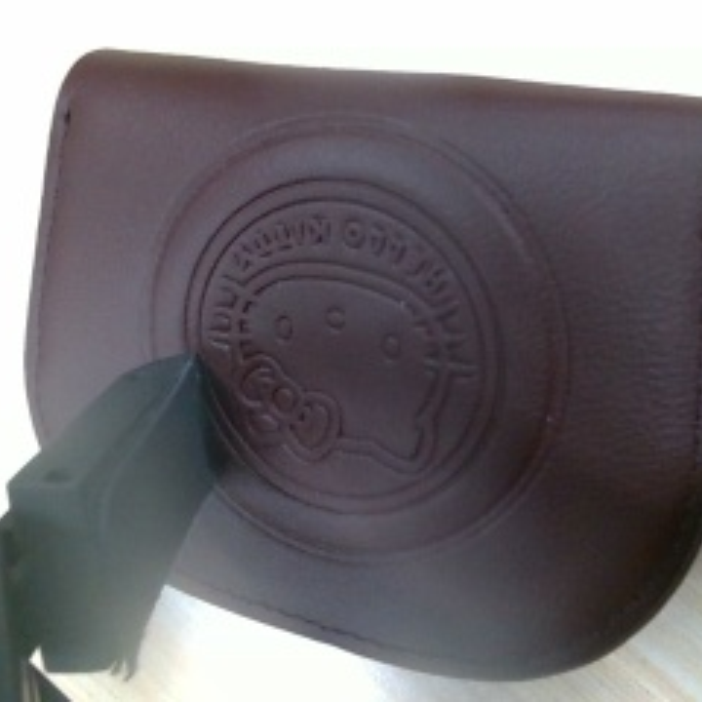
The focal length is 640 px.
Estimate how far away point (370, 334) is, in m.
0.087
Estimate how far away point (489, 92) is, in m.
0.079
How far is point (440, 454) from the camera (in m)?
0.088
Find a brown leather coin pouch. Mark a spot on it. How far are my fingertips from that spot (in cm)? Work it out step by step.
Where the fingertips would meet: at (429, 387), depth ~ 11.2 cm
Brown leather coin pouch: at (428, 253), depth ~ 8.3 cm
Forward = object depth - fingertip depth = 8.3 - 11.2 = -2.9 cm
Right of the fingertips ~ -0.2 cm
Down from the fingertips ~ -1.9 cm
Distance = sqrt(forward**2 + right**2 + down**2) = sqrt((-2.9)**2 + (-0.2)**2 + (-1.9)**2) = 3.5 cm
